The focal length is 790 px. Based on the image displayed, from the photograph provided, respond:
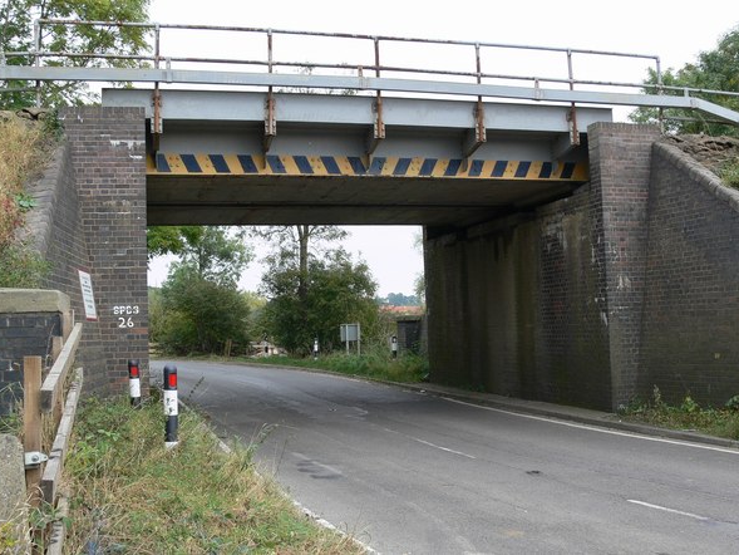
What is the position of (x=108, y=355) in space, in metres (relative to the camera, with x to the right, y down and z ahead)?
(-4.40, 1.32, 13.32)

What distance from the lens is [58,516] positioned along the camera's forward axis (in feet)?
15.0

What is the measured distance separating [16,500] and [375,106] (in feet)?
37.9

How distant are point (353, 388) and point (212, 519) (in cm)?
1851

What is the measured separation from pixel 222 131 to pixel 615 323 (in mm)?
8566

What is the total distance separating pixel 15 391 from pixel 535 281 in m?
13.2

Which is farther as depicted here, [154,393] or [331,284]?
[331,284]

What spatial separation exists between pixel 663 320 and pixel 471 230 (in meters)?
7.21

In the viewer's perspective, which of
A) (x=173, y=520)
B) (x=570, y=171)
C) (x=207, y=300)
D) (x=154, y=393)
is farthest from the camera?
(x=207, y=300)

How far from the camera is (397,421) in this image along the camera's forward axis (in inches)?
626

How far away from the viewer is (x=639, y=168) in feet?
53.4

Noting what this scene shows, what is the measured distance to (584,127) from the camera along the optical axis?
16386mm

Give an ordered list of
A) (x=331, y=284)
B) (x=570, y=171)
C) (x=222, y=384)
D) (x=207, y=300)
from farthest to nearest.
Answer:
(x=207, y=300), (x=331, y=284), (x=222, y=384), (x=570, y=171)

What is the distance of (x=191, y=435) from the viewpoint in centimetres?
906

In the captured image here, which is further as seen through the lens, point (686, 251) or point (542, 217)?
point (542, 217)

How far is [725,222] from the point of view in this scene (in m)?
13.9

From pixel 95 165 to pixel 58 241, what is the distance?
2.71m

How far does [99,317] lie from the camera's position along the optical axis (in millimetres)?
13458

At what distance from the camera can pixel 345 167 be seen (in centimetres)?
1551

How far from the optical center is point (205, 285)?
48414 millimetres

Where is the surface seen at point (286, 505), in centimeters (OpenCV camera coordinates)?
(-74, 204, 707)

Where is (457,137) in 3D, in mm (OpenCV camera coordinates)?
(1800, -2868, 16192)

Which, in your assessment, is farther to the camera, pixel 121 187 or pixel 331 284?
pixel 331 284
